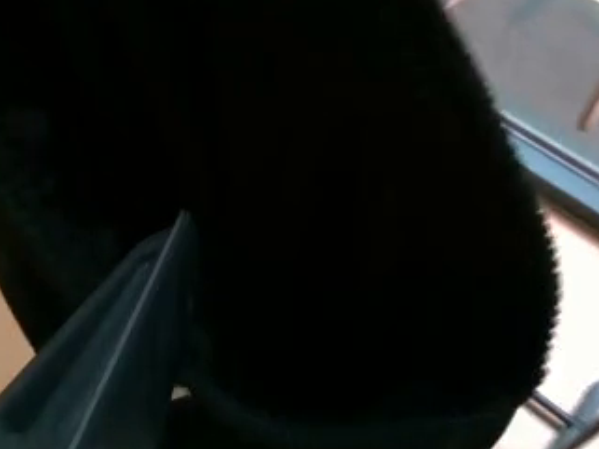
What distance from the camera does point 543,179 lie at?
4.312ft

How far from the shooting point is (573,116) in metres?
1.264

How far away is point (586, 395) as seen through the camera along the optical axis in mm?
1108

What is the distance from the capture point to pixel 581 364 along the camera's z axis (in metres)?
1.149

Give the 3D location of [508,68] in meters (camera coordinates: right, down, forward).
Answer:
(0.467, -0.349, 1.319)

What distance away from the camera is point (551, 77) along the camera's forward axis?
1.244 metres

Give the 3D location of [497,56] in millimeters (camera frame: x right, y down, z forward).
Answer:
(443, -374, 1325)

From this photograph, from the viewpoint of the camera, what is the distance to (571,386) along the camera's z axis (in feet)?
3.718

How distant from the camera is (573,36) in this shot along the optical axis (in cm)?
113.8

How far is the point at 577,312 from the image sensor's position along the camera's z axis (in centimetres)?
120.3

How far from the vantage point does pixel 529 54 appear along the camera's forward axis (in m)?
1.248
